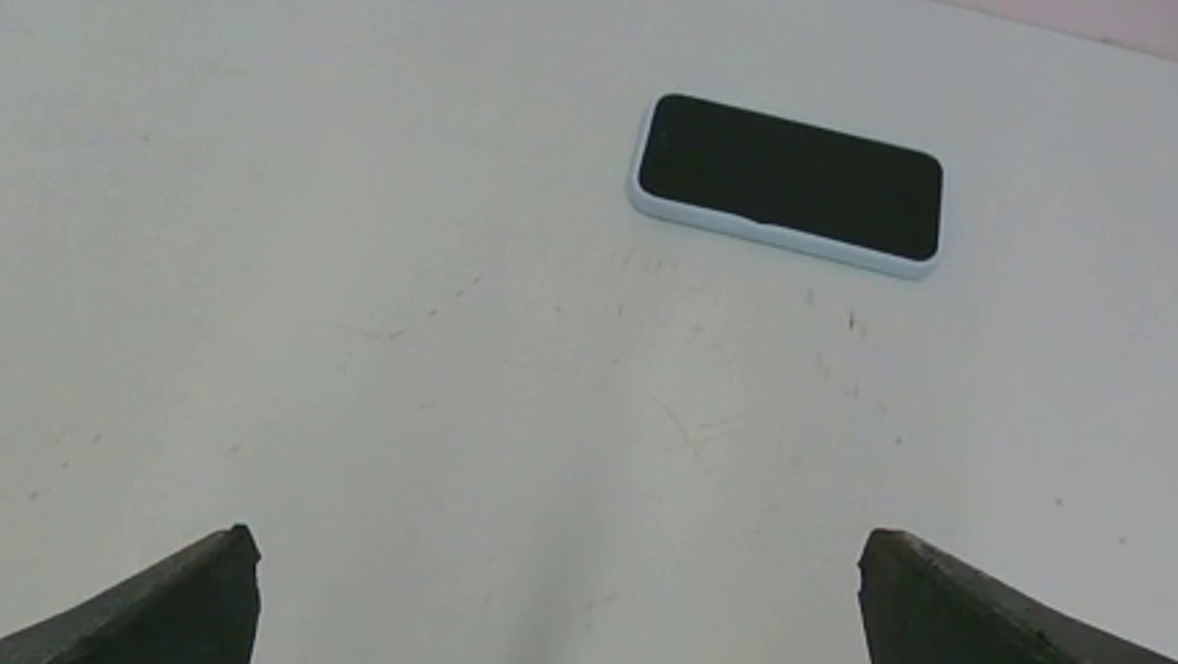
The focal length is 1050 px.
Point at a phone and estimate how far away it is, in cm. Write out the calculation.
Position in the image: (728, 172)
Edge pixels: (637, 147), (940, 221)
Size in pixels = √((940 - 637)² + (221 - 147)²) = 312 px
True size ≈ 14.7 cm
Depth = focal length × true size / size in pixels = 1050 × 14.7 / 312 = 49.5 cm
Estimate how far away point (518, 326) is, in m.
0.455
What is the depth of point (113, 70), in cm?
50.5
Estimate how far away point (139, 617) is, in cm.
10.9
